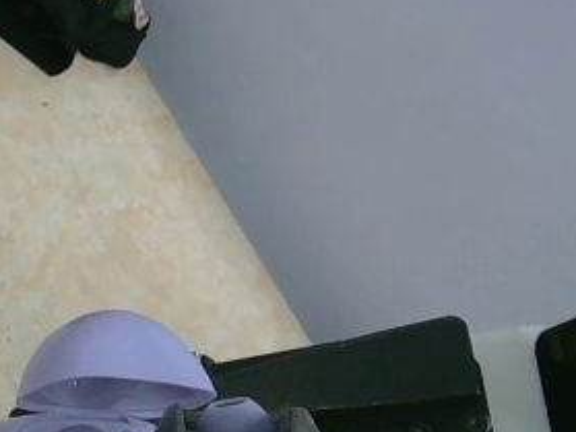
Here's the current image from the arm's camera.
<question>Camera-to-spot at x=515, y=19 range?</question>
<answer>72 cm.</answer>
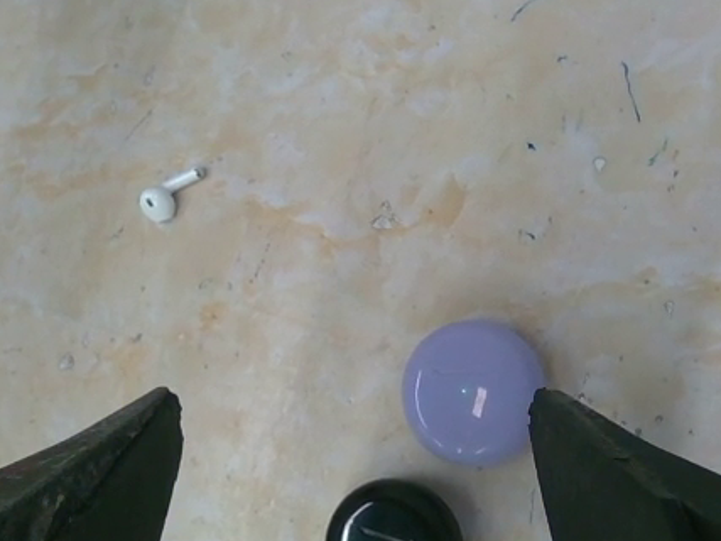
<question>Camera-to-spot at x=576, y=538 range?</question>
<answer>11 cm.</answer>
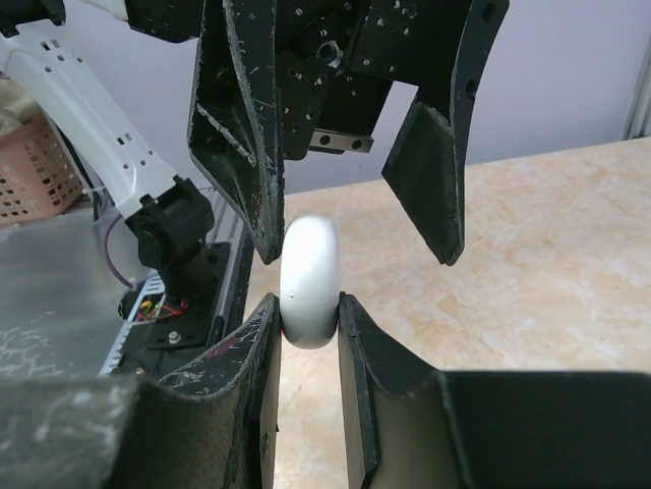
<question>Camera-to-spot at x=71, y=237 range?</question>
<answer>70 cm.</answer>
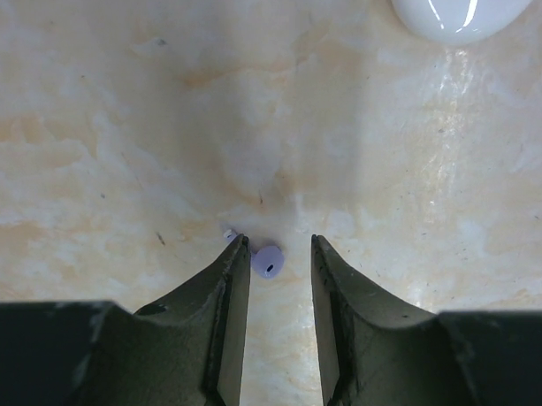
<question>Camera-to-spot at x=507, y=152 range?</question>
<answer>15 cm.</answer>
